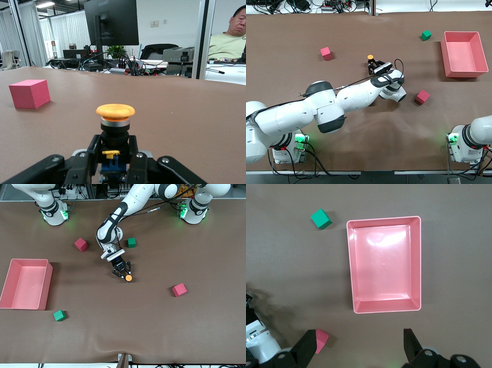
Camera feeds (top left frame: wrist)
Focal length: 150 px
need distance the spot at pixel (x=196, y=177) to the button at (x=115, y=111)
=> Around 7.6 centimeters.
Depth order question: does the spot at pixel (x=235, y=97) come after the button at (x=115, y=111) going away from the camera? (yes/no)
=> Yes.
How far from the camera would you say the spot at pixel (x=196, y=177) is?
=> Around 9.2 centimeters.
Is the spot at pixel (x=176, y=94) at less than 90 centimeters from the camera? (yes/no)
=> Yes.
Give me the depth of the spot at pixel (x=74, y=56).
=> Around 114.3 centimeters.
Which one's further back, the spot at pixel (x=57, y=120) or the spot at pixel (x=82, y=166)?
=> The spot at pixel (x=57, y=120).
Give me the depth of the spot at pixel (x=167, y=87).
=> Around 48.1 centimeters.
